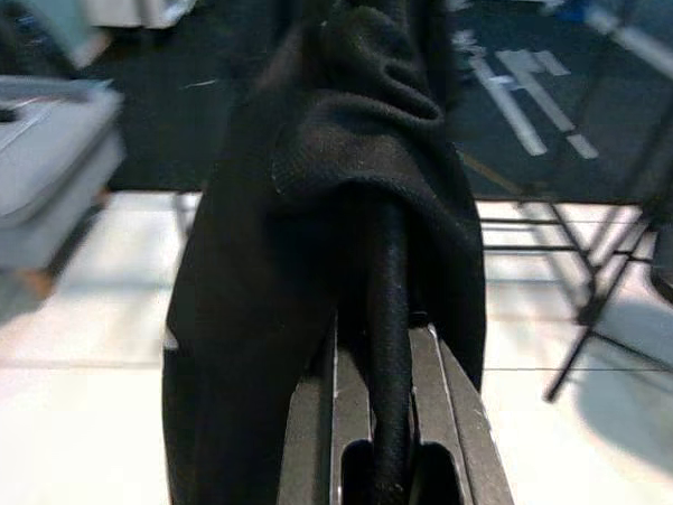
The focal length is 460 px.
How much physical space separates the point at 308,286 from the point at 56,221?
3.359ft

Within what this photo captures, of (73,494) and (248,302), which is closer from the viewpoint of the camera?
(248,302)

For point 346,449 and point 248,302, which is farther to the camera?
point 248,302

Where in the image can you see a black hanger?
[389, 306]

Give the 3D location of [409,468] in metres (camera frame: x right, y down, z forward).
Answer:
(0.010, 0.031, 0.065)

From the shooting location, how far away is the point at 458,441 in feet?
0.21

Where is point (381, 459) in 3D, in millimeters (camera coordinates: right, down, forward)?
(6, 30, 65)

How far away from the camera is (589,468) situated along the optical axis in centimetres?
84.8

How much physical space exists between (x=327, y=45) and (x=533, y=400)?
1009mm

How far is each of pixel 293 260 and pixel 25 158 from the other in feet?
3.47

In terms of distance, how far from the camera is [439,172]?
0.09 meters

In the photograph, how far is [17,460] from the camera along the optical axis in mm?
828

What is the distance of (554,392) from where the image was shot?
0.95 m

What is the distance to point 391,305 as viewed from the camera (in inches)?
2.87

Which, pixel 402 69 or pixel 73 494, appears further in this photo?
pixel 73 494

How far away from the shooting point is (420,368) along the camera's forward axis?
0.07 meters

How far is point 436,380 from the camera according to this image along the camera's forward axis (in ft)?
0.23
